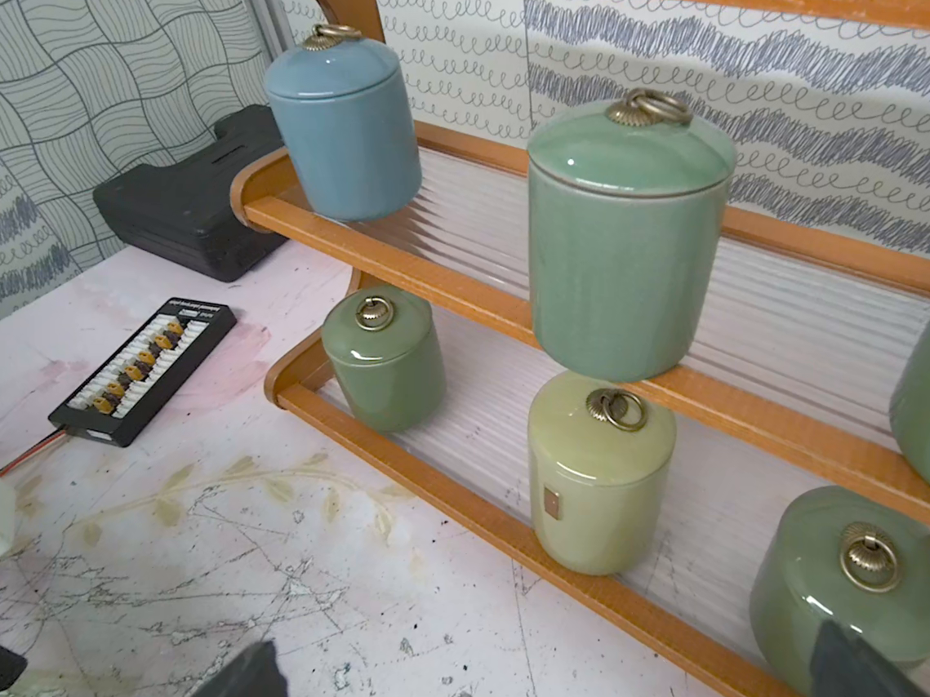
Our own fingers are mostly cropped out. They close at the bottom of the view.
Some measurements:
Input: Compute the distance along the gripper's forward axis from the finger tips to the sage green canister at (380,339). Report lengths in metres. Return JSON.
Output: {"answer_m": 0.257}
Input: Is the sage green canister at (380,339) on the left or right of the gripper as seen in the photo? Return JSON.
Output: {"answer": "left"}
